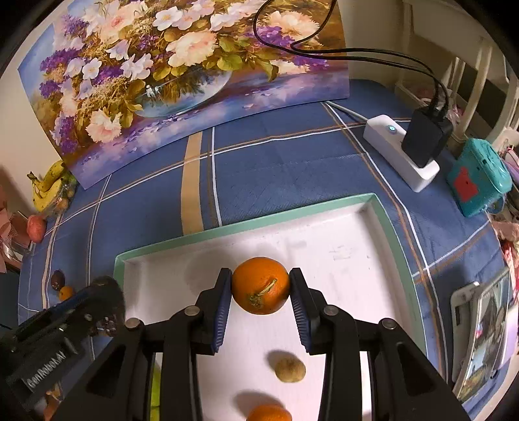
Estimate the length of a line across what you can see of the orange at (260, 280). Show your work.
Actual size: about 3.3 cm
Endpoints: (260, 256), (260, 314)
Apparent size = 314 - 256 = 58 px
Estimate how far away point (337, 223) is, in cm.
19.0
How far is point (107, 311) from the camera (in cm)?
10.6
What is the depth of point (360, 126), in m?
0.249
